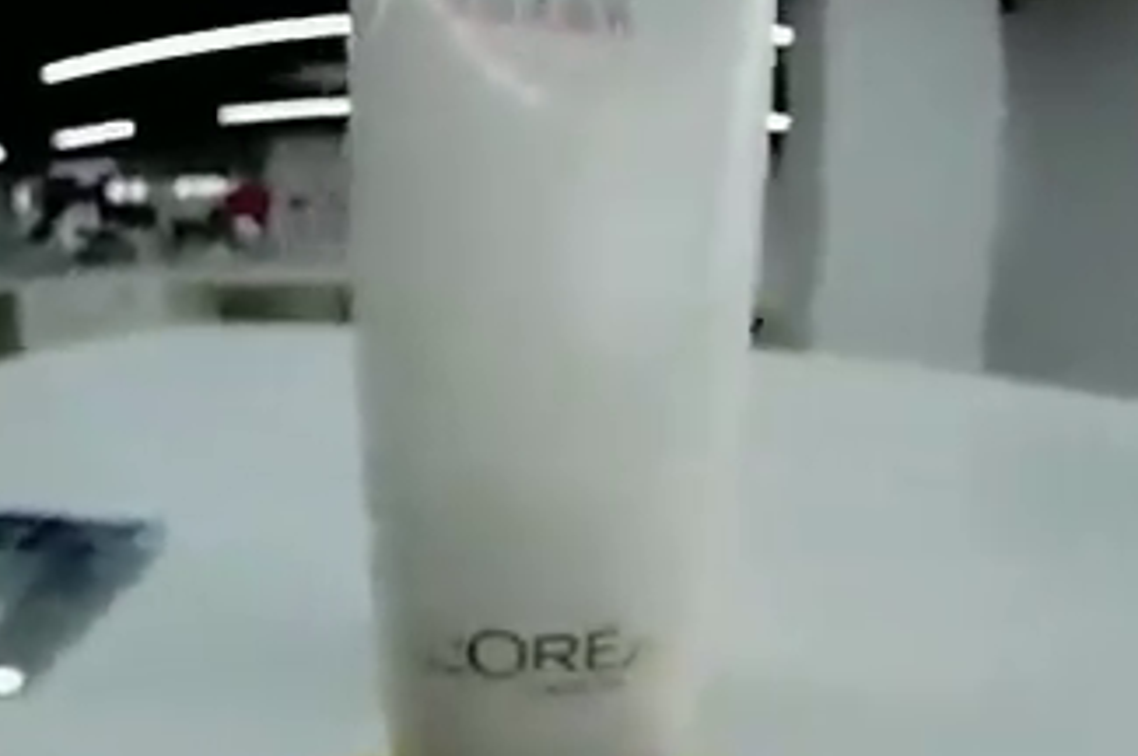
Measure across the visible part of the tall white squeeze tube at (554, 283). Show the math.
Physical size ≈ 4.6 cm
Edge pixels: (355, 283), (754, 283)
Size in pixels = 754 - 355 = 399 px
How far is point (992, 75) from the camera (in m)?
2.062
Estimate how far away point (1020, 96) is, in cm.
282.1
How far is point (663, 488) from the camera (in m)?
0.084
